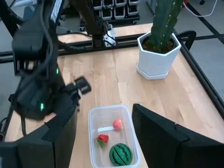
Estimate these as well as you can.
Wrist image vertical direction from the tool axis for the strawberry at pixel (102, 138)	down
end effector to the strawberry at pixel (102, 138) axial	10.6 inches
